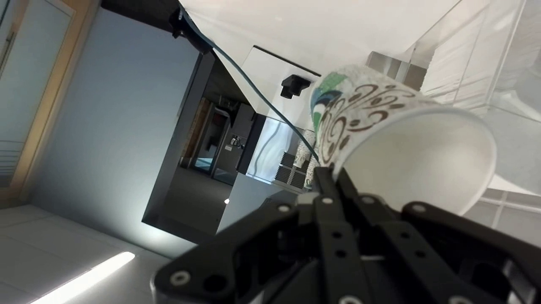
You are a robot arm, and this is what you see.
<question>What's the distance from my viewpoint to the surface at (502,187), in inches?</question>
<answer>approximately 10.4 inches</answer>
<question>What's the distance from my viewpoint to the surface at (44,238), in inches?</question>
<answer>approximately 135.4 inches</answer>
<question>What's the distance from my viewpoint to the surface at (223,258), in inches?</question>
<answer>approximately 3.6 inches</answer>
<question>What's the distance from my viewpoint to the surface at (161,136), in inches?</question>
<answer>approximately 157.9 inches</answer>
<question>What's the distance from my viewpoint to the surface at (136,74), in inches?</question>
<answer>approximately 154.0 inches</answer>
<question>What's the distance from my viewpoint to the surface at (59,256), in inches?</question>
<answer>approximately 129.1 inches</answer>
